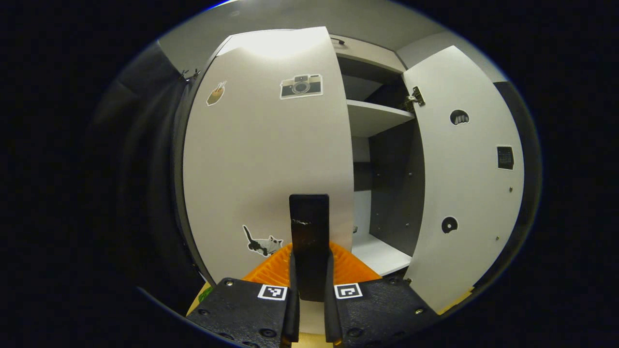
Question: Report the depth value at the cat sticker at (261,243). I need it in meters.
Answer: The distance between the lens and the cat sticker at (261,243) is 0.162 m.

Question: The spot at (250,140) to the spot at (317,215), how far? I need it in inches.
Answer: As the crow flies, the spot at (250,140) to the spot at (317,215) is 4.7 in.

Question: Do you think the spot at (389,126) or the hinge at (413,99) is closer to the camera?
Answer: Of the hinge at (413,99) and the spot at (389,126), the one nearer the lens is the hinge at (413,99).

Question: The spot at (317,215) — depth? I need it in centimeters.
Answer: Seen from the camera, the spot at (317,215) lies at a depth of 10.8 cm.

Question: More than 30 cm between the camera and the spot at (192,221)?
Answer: no

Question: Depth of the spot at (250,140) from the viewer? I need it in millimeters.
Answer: Relative to the camera, the spot at (250,140) sits at a depth of 161 mm.

